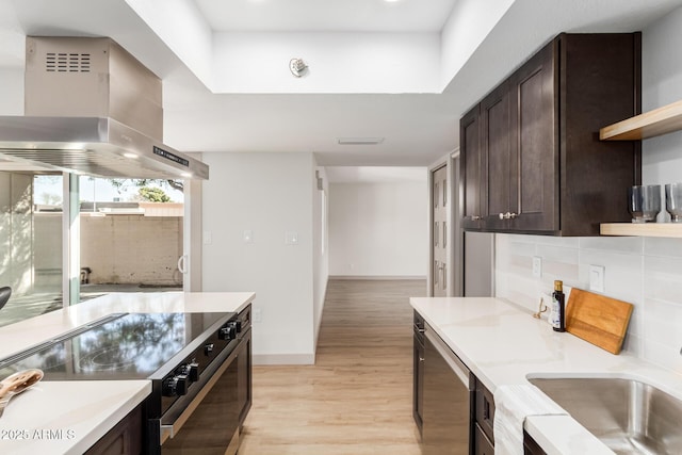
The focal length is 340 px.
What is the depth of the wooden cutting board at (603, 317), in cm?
143.4
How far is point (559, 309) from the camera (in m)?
1.605
